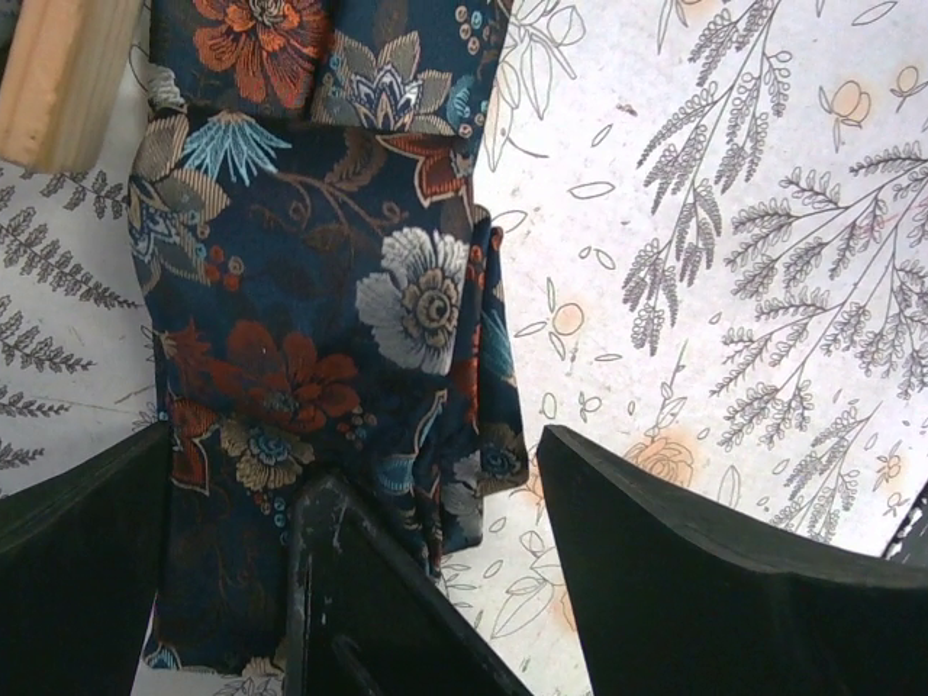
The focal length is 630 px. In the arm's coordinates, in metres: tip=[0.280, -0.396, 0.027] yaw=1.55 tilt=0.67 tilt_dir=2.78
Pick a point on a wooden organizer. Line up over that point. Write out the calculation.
Wooden organizer: pixel (42, 123)
Going straight down, the gripper lands at: (363, 433)
Gap right in the image ≈ -0.054 m
Gap up in the image ≈ 0.065 m
Image right, in the arm's axes = (cos(yaw), sin(yaw)) = (cos(1.55), sin(1.55)) = (0.021, 1.000)
Image up, in the arm's axes = (-sin(yaw), cos(yaw)) = (-1.000, 0.021)
Move = gap right * image right + gap up * image up = -0.054 * (0.021, 1.000) + 0.065 * (-1.000, 0.021) = (-0.066, -0.053) m
Target = tip + move = (0.280, -0.396) + (-0.066, -0.053) = (0.214, -0.449) m
Length of the move = sqrt((-0.066)^2 + (-0.053)^2) = 0.085 m
Lined up before moving (within 0.02 m)? 0.085 >= 0.02, so no
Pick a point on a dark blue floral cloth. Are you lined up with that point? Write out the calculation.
Dark blue floral cloth: pixel (316, 239)
Going straight down, the gripper lands at: (363, 433)
Gap right in the image ≈ -0.015 m
Gap up in the image ≈ 0.048 m
Image right, in the arm's axes = (cos(yaw), sin(yaw)) = (cos(1.55), sin(1.55)) = (0.021, 1.000)
Image up, in the arm's axes = (-sin(yaw), cos(yaw)) = (-1.000, 0.021)
Move = gap right * image right + gap up * image up = -0.015 * (0.021, 1.000) + 0.048 * (-1.000, 0.021) = (-0.048, -0.014) m
Target = tip + move = (0.280, -0.396) + (-0.048, -0.014) = (0.232, -0.410) m
Length of the move = sqrt((-0.048)^2 + (-0.014)^2) = 0.050 m
Lined up (within 0.02 m)? 0.050 >= 0.02, so no
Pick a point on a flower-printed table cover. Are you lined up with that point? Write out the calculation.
Flower-printed table cover: pixel (730, 180)
Going straight down, the gripper lands at: (363, 433)
Gap right in the image ≈ 0.108 m
Gap up in the image ≈ 0.060 m
Image right, in the arm's axes = (cos(yaw), sin(yaw)) = (cos(1.55), sin(1.55)) = (0.021, 1.000)
Image up, in the arm's axes = (-sin(yaw), cos(yaw)) = (-1.000, 0.021)
Move = gap right * image right + gap up * image up = 0.108 * (0.021, 1.000) + 0.060 * (-1.000, 0.021) = (-0.058, 0.109) m
Target = tip + move = (0.280, -0.396) + (-0.058, 0.109) = (0.222, -0.287) m
Length of the move = sqrt((-0.058)^2 + 0.109^2) = 0.123 m
Lined up (within 0.02 m)? 0.123 >= 0.02, so no
